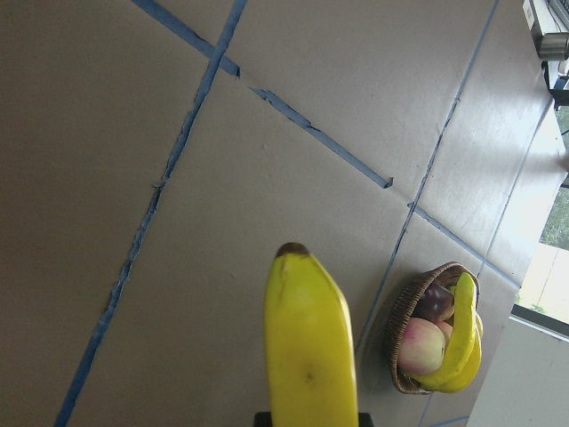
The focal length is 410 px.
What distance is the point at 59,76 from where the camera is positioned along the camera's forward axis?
0.797 feet

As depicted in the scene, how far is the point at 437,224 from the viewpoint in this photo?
657mm

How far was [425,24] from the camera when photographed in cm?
49.1

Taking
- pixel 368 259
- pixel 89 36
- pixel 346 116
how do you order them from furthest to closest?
pixel 368 259
pixel 346 116
pixel 89 36

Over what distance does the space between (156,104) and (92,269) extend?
12.2 centimetres

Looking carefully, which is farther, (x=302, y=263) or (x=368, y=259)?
(x=368, y=259)

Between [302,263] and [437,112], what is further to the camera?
[437,112]

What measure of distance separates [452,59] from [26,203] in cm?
53.6

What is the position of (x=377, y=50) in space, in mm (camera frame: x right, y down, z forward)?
(98, -175, 437)

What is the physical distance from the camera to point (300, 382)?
122 mm

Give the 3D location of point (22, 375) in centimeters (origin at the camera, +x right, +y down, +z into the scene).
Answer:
(-17.3, 10.6, 27.2)

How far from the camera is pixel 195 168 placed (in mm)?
317

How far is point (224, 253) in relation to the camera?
360 mm

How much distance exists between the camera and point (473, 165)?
0.689 metres

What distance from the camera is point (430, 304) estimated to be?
1.950 feet

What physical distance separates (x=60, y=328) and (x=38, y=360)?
0.024 metres

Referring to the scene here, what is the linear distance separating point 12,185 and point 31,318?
0.289ft

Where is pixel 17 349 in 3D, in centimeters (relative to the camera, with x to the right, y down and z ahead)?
(-17.3, 8.6, 26.6)

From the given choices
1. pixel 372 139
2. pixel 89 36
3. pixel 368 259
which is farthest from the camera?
pixel 368 259

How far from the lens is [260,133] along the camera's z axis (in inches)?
13.93

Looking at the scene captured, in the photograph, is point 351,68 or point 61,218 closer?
point 61,218

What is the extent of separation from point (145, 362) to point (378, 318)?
1.183 ft

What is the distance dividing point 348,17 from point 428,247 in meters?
0.390
